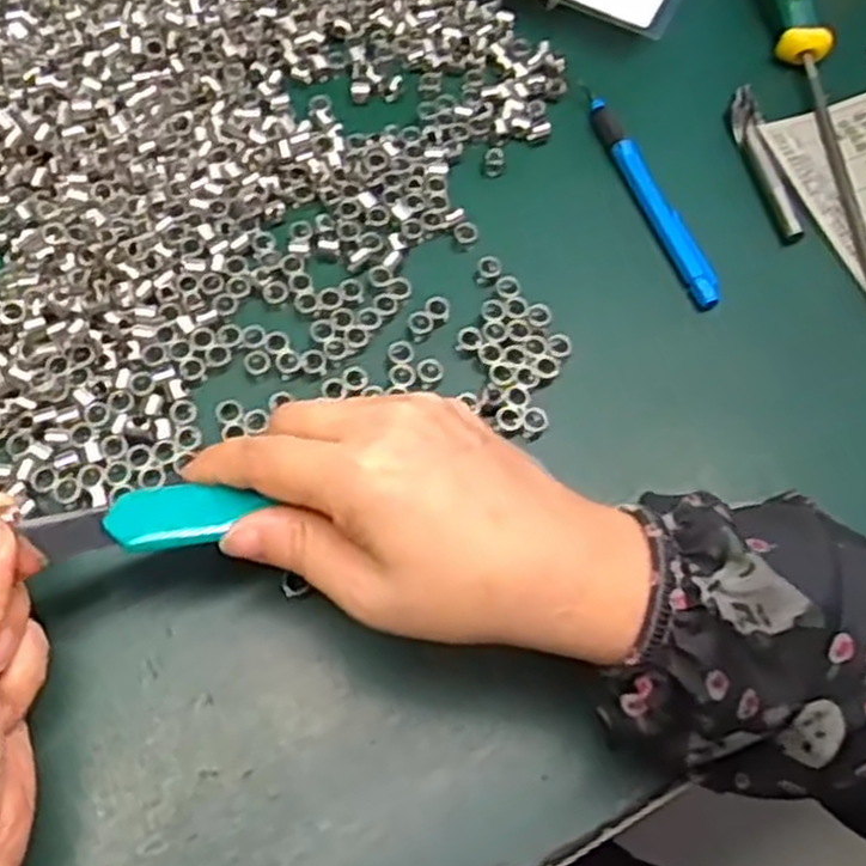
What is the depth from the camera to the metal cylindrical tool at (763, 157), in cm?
44.4
